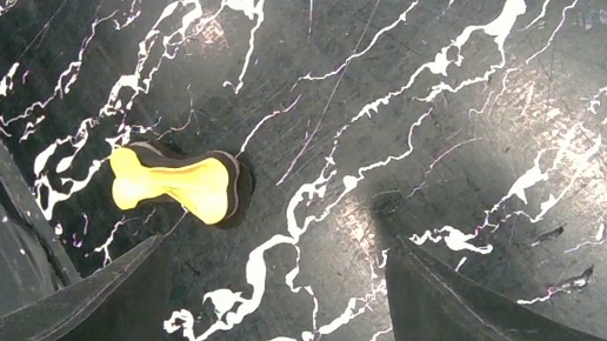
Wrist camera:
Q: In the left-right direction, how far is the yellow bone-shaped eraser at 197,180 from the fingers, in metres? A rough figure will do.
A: It's 0.03m to the left.
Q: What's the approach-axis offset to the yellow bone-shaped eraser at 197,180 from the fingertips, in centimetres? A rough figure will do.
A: The yellow bone-shaped eraser at 197,180 is 8cm ahead.
